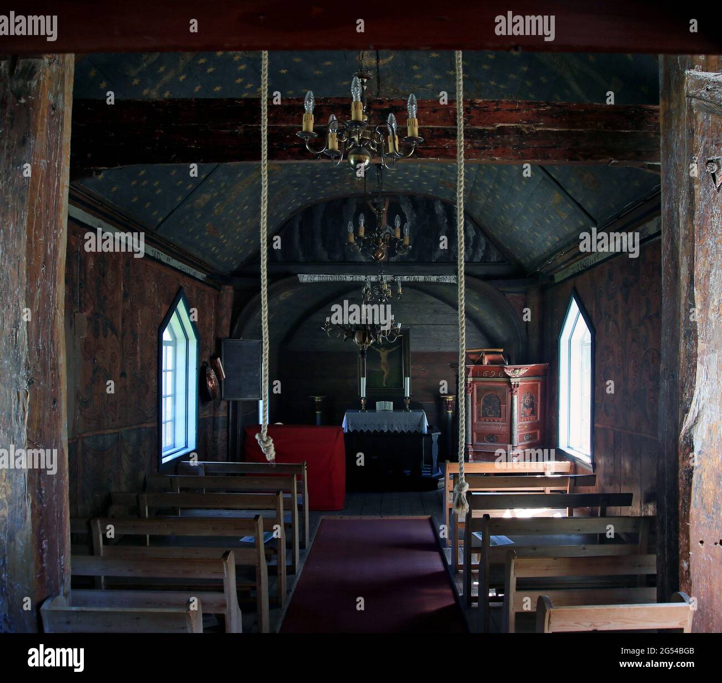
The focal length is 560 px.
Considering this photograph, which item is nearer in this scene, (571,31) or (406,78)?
(571,31)

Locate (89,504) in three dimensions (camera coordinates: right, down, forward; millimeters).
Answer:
(-2444, 1471, 5074)

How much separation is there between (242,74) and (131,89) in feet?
3.42

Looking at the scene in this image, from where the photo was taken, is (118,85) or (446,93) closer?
(118,85)

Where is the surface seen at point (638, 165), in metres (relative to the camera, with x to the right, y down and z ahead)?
(2.03, -1.29, 4.13)

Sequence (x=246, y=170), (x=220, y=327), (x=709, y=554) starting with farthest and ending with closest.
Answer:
(x=220, y=327), (x=246, y=170), (x=709, y=554)

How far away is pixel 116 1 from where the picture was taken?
1859 mm

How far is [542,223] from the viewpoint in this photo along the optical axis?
7461 mm

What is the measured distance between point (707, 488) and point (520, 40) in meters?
1.86

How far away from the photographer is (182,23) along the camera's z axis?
6.04ft

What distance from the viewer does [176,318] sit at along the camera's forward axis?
25.1 ft

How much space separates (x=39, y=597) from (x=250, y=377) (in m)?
6.79

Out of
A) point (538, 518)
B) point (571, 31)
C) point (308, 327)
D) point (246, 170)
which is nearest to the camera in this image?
point (571, 31)

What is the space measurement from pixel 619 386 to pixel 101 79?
548 cm

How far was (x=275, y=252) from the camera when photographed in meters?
9.95

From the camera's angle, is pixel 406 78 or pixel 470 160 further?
pixel 406 78

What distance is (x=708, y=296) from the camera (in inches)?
91.0

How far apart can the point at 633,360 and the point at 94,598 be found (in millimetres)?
4993

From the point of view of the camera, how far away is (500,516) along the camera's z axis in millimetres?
5723

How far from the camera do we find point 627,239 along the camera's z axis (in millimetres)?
5715

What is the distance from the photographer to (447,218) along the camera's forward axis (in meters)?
10.0

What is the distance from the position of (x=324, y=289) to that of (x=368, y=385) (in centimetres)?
216

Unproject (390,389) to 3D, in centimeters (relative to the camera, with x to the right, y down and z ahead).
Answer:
(60, 98, 1152)
